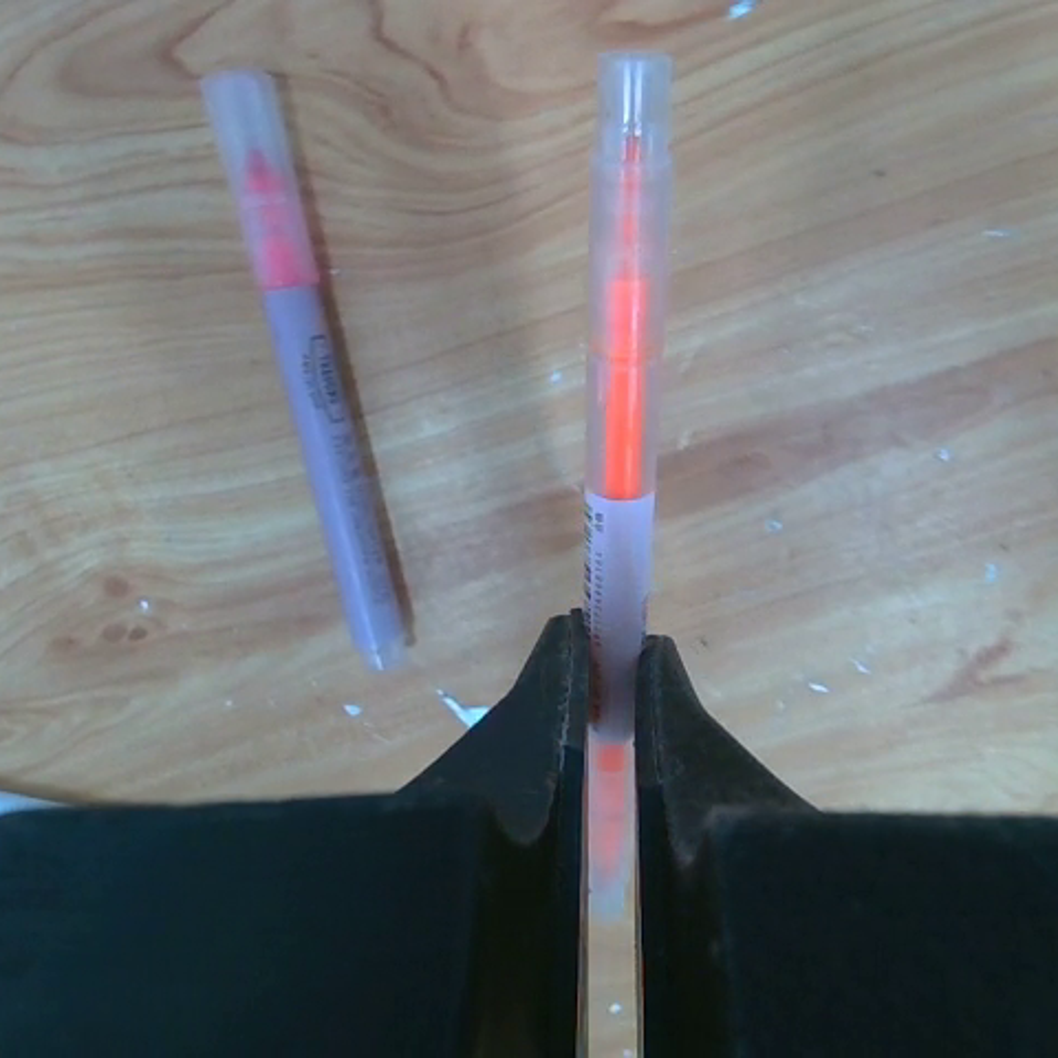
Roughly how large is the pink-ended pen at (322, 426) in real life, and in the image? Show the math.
Real span: about 12.0 cm
Endpoints: (234, 71), (383, 668)
Apparent span = sqrt((383 - 234)^2 + (668 - 71)^2) = 615 px
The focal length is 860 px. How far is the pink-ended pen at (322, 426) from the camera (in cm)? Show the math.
Distance from the camera = focal length * real span / apparent span = 860 * 12.0 / 615 = 16.8 cm
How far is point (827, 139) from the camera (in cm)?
16.9
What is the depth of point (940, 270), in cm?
17.5
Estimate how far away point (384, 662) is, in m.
0.188
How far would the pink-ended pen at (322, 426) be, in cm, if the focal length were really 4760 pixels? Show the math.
Distance from the camera = focal length * real span / apparent span = 4760 * 12.0 / 615 = 92.9 cm
